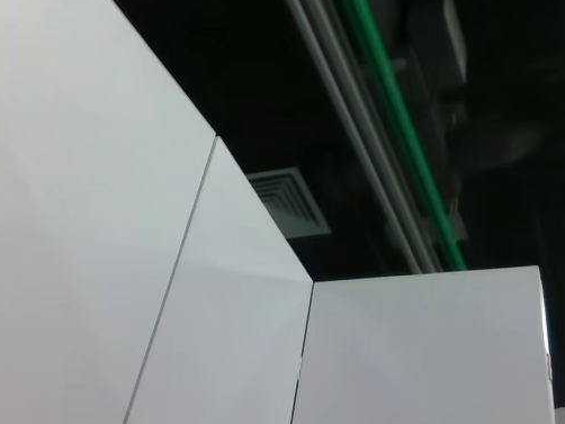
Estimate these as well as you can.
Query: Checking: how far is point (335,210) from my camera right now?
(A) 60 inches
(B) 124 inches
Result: B
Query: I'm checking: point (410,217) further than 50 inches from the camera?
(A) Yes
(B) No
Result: A
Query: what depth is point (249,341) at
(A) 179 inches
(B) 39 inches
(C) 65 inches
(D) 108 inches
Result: B
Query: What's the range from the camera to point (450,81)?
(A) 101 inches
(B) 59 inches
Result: A
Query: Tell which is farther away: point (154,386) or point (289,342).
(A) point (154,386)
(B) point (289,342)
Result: B
